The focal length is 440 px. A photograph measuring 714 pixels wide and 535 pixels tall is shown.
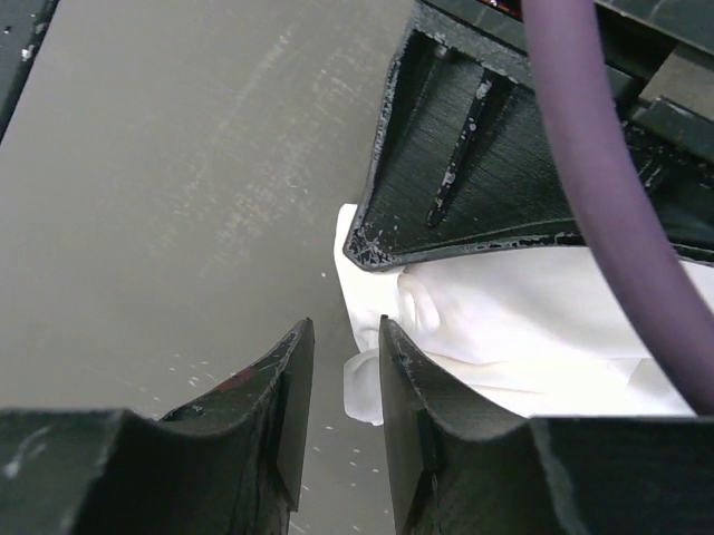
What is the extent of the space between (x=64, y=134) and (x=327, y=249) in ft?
0.36

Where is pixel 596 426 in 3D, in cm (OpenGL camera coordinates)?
(1.9, -1.2, -3.4)

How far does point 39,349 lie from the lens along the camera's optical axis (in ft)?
0.62

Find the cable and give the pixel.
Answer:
(602, 167)

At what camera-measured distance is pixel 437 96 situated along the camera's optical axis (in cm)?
10.7

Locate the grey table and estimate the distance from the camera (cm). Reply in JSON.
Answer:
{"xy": [167, 167], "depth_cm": 16.3}

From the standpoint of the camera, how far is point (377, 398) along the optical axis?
16.3 centimetres

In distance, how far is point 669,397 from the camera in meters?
0.16

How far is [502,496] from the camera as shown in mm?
40

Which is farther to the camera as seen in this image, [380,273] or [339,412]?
[339,412]

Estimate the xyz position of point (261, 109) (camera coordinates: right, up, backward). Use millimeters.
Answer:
(-34, 58, -155)

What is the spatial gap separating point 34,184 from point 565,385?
21.9 centimetres

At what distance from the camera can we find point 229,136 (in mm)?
159

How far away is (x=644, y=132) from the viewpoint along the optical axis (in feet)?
0.24

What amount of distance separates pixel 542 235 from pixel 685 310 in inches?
2.25

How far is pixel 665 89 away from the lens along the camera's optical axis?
68 millimetres

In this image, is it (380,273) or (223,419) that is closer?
(223,419)

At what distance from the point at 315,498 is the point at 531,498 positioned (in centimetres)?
18.6

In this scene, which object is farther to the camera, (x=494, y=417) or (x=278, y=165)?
(x=278, y=165)
